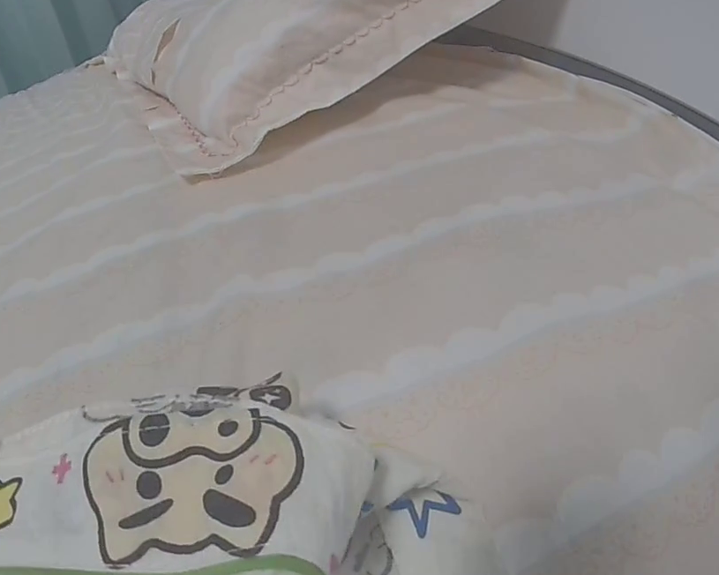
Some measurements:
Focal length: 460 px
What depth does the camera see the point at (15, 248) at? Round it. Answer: ~0.27 meters.
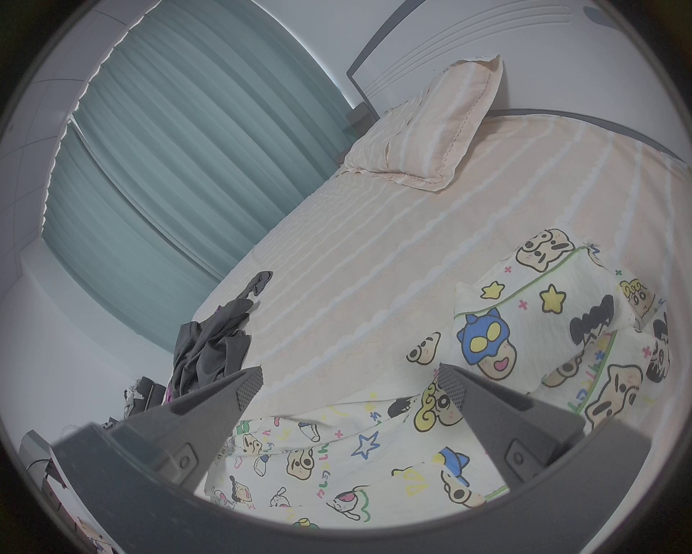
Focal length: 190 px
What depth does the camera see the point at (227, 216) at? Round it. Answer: ~1.27 meters.
